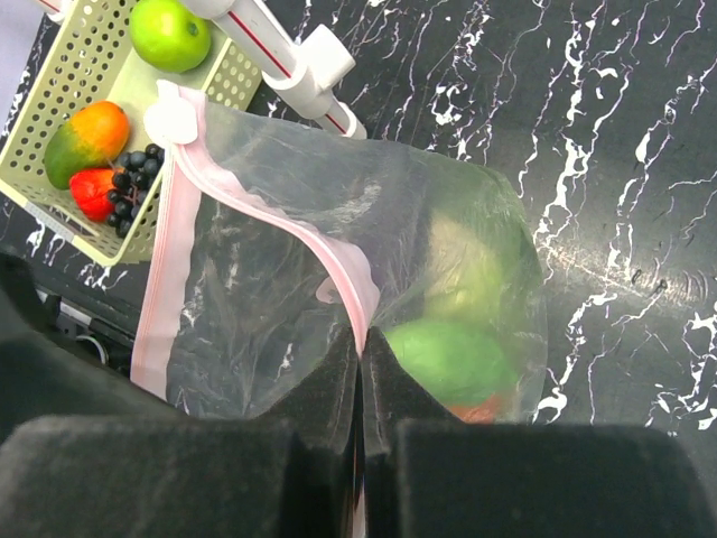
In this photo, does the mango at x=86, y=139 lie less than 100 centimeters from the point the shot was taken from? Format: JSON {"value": true}
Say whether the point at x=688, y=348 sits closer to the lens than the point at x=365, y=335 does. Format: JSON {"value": false}
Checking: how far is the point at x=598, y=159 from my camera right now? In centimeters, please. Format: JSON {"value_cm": 44}
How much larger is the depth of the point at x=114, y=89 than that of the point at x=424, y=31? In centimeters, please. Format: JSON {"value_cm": 11}
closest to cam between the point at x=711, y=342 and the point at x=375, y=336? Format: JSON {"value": "point at x=375, y=336"}
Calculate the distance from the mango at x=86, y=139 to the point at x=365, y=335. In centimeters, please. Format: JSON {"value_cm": 55}
